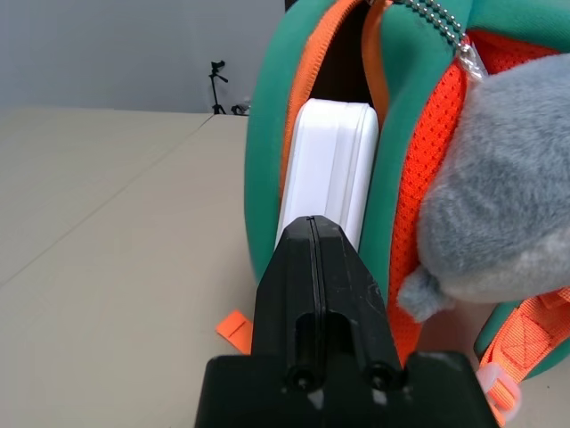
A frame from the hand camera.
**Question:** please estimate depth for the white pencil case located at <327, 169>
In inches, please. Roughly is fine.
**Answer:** Maybe 5 in.

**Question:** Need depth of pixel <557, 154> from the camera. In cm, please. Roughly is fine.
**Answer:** Roughly 9 cm.

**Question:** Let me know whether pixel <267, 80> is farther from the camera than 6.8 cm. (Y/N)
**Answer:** Y

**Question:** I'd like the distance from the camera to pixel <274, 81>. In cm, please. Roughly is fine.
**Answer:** It's roughly 15 cm from the lens.

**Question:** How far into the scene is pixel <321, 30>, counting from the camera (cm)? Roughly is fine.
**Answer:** 14 cm, roughly.

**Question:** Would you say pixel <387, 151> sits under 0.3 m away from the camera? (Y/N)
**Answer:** Y

